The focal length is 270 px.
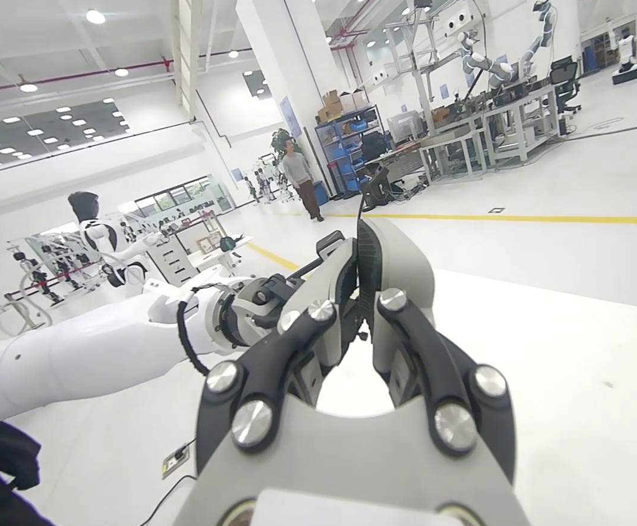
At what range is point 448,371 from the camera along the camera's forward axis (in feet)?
0.23

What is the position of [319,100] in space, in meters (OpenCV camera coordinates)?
(0.030, -2.939, 4.545)

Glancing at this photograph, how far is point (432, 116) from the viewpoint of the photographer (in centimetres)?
384.6

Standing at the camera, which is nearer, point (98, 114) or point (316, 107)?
point (316, 107)

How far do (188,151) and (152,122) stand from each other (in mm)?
930

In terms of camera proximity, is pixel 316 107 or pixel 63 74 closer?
pixel 316 107

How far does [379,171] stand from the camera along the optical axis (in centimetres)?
398.5

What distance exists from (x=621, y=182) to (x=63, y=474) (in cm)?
436.9

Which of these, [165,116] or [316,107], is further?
[165,116]

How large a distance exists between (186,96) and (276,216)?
384.7 centimetres

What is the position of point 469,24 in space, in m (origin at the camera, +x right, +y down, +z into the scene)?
(2.137, -3.389, 3.174)

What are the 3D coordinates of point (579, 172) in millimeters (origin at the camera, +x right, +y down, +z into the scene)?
(2638, -913, 2245)

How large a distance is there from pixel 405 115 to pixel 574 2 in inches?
148.64

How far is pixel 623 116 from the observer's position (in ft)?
9.29

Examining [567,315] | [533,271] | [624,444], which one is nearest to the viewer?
[624,444]

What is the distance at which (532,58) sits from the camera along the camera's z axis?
311.6 cm

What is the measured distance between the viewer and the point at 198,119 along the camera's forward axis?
7.04 metres

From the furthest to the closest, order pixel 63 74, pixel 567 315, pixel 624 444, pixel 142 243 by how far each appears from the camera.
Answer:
pixel 63 74 → pixel 142 243 → pixel 567 315 → pixel 624 444

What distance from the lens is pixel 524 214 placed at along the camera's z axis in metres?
2.07

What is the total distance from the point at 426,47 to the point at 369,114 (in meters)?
1.36

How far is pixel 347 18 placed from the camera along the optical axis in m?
5.93

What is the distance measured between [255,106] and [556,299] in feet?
26.91

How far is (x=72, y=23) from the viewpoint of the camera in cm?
484.2
